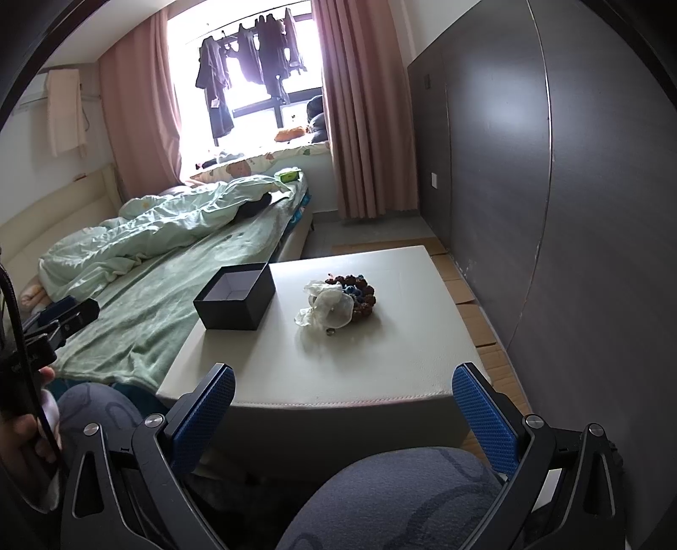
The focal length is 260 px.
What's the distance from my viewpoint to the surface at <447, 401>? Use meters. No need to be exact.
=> 0.24 meters
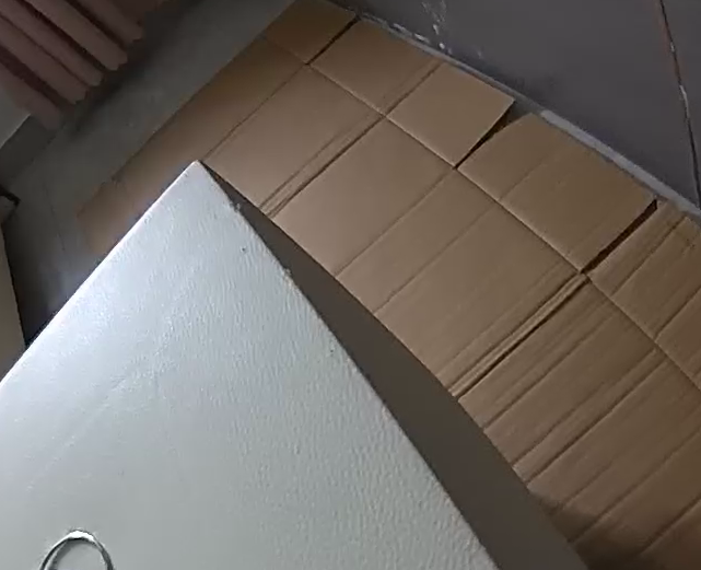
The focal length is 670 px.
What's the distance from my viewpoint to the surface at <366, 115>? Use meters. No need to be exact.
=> 1.02 meters
